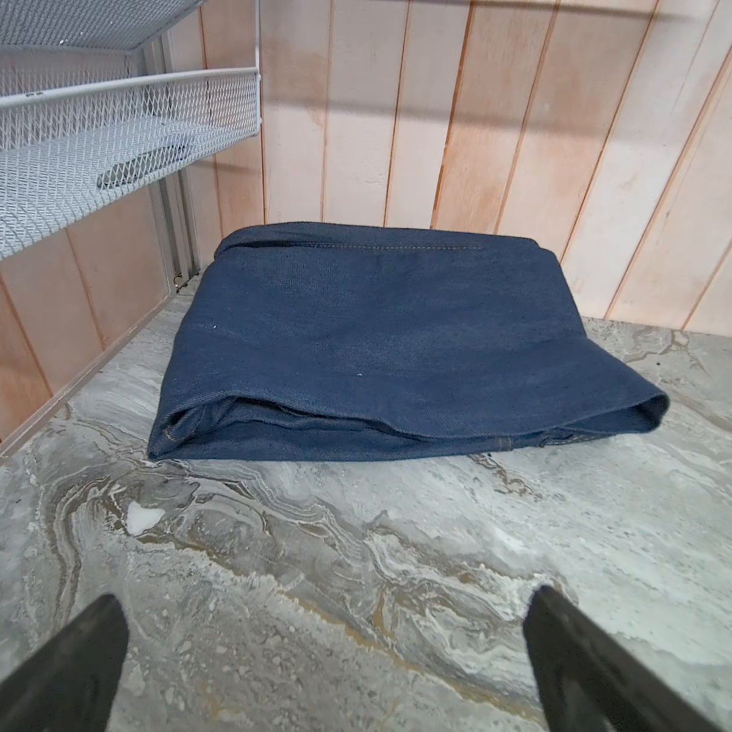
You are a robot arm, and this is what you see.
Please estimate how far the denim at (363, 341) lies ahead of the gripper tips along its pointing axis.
Roughly 22.3 cm
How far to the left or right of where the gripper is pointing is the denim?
2.8 cm to the right
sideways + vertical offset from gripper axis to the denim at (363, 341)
2.8 cm to the right, then 3.1 cm down
